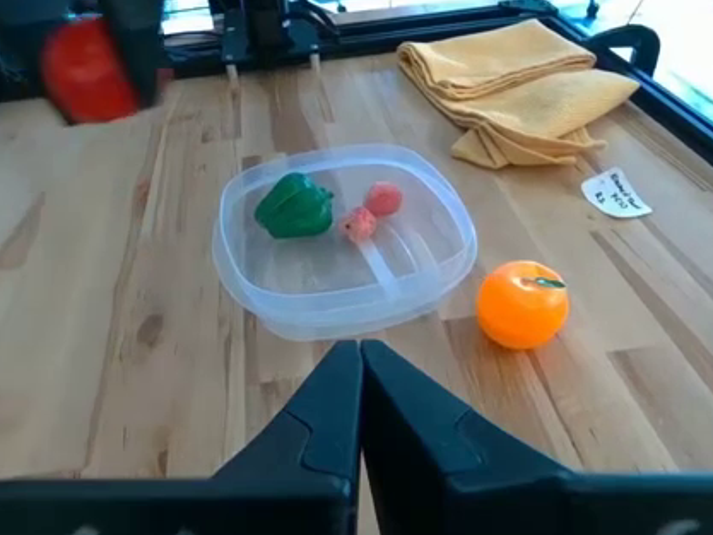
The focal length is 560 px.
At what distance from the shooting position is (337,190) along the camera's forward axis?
450 mm

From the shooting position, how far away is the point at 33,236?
1.493ft

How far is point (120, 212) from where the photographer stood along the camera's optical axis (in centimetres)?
47.9

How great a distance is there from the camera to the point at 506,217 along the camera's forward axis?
459 millimetres

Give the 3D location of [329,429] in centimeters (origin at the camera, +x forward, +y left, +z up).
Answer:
(6.8, 0.4, -2.0)

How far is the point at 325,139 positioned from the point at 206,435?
0.348m

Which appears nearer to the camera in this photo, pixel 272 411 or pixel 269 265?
pixel 272 411

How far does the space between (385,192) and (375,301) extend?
123 mm

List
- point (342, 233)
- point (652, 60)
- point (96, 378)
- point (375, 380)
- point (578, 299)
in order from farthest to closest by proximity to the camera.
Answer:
point (652, 60), point (342, 233), point (578, 299), point (96, 378), point (375, 380)

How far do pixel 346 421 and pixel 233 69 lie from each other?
2.247 ft

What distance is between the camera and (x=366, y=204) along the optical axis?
44.9cm

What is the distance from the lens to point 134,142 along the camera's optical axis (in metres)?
0.578

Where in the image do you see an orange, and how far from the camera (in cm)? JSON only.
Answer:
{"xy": [522, 301], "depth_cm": 33.2}

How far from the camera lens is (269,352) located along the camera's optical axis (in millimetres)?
357

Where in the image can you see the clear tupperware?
(349, 240)

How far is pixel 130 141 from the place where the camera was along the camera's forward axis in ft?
1.906

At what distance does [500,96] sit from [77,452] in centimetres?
52.0

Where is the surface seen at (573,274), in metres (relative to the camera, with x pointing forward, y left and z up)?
(0.408, -0.153, -0.005)

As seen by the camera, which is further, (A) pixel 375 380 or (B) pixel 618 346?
(B) pixel 618 346

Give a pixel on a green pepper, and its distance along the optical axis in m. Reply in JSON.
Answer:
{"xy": [300, 204], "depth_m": 0.414}
